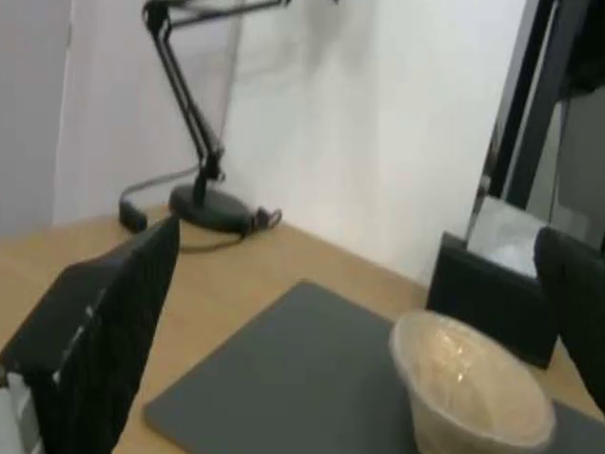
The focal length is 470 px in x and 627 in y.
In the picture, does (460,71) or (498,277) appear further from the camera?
(460,71)

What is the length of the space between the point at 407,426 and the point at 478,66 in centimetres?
56.0

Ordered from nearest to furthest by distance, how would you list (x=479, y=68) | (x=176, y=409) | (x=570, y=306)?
(x=570, y=306) < (x=176, y=409) < (x=479, y=68)

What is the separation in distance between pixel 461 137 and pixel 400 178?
124 millimetres

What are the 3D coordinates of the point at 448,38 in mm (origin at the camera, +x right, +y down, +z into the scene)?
(265, -256, 835)

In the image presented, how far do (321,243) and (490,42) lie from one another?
1.356 ft

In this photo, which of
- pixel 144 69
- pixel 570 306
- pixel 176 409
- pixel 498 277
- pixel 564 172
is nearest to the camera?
pixel 570 306

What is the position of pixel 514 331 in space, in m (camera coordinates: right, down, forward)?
(0.325, 0.121, 0.693)

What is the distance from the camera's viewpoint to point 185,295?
0.564 meters

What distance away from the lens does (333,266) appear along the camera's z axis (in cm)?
81.0

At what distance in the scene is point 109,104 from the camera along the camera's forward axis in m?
1.040

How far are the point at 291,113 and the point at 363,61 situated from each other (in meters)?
0.162

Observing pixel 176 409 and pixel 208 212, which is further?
pixel 208 212

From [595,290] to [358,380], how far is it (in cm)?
42.1

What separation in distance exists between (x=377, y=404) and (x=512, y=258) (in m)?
0.386

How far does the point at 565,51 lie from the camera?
0.882m

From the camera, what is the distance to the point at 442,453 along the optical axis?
0.376m

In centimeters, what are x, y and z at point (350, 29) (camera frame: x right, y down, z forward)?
(9.2, -28.1, 88.8)

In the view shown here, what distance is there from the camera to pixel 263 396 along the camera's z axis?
1.422 feet

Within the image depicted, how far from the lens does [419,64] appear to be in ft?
2.800

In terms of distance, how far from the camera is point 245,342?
50.6 cm

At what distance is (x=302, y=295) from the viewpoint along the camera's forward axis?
655mm

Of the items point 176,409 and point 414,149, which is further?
point 414,149
